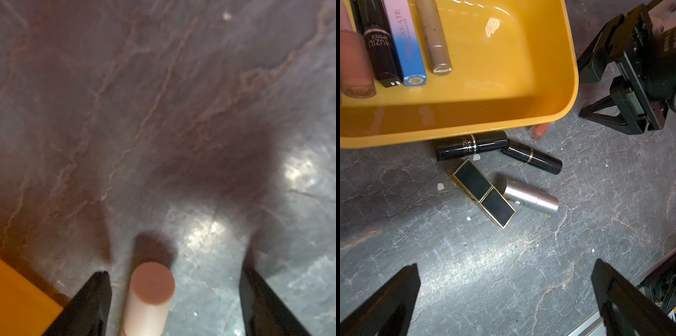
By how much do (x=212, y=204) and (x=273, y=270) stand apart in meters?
0.038

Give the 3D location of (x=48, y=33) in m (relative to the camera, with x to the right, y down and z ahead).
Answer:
(-0.037, -0.039, 0.069)

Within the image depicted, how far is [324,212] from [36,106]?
0.351ft

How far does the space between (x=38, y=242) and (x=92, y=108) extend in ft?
0.233

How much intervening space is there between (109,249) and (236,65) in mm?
87

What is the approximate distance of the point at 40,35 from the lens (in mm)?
69

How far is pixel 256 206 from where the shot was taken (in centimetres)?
8.2

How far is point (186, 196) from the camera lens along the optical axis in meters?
0.085

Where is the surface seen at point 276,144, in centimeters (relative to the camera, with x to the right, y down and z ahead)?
(3.5, -0.7, 7.1)

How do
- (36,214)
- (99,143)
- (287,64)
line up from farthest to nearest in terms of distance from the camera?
(36,214)
(99,143)
(287,64)

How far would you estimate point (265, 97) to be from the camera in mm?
66

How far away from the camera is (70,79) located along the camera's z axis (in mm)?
74

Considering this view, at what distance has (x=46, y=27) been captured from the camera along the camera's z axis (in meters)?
0.068

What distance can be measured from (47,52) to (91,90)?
1.7 cm

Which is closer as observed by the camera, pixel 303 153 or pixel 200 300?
pixel 303 153

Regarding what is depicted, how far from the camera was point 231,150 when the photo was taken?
0.244 ft

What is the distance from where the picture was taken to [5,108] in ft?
0.270

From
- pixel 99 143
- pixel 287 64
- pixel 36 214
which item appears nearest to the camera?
pixel 287 64

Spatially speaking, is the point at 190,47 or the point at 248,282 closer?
the point at 190,47

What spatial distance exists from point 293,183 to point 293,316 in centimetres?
3.8

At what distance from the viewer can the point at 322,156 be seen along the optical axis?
0.070 metres

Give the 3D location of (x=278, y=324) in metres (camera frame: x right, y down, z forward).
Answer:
(0.033, 0.044, 0.069)

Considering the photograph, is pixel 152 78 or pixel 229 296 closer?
pixel 152 78
